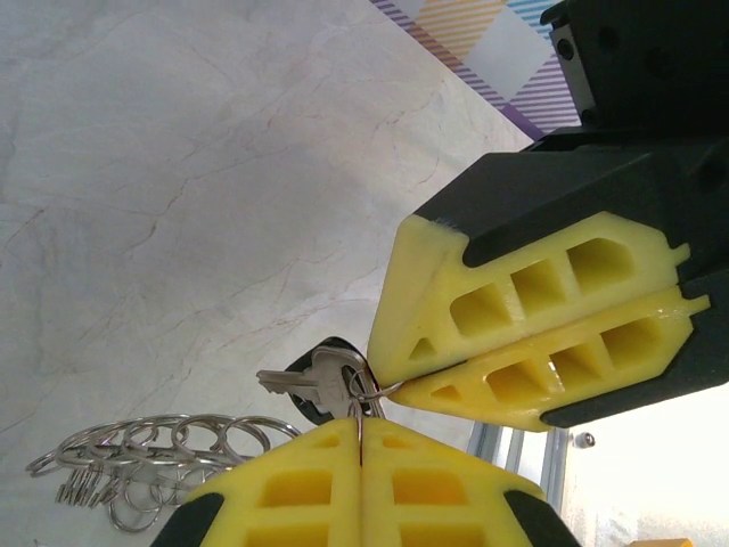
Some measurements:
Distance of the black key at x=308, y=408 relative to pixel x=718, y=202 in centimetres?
~10.6cm
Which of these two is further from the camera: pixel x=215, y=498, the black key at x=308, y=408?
The black key at x=308, y=408
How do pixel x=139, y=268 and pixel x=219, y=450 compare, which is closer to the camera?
Pixel x=219, y=450
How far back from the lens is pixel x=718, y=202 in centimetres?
~7.7cm
